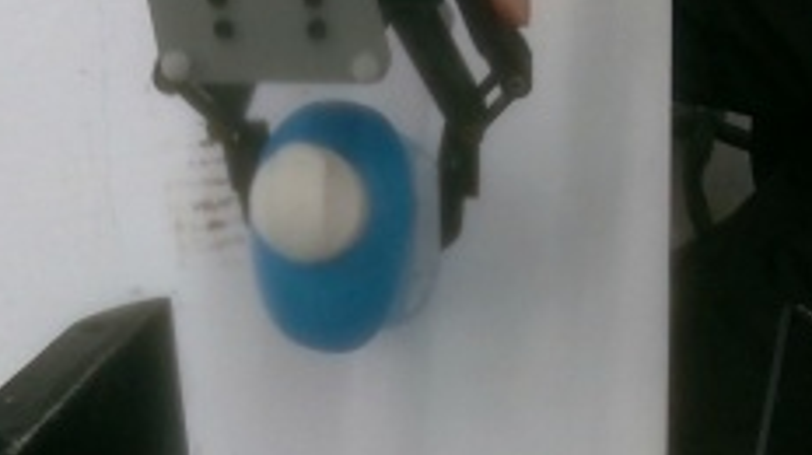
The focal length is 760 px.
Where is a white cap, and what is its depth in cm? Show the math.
Pixel: (309, 204)
Opposite edges: (250, 203), (365, 203)
Apparent size = 365 - 250 = 115 px
Real size: about 3.3 cm
Distance from the camera = focal length * real size / apparent size = 760 * 3.3 / 115 = 21.8 cm
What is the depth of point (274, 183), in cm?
21.2
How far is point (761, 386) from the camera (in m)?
0.494
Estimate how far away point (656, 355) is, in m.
0.393
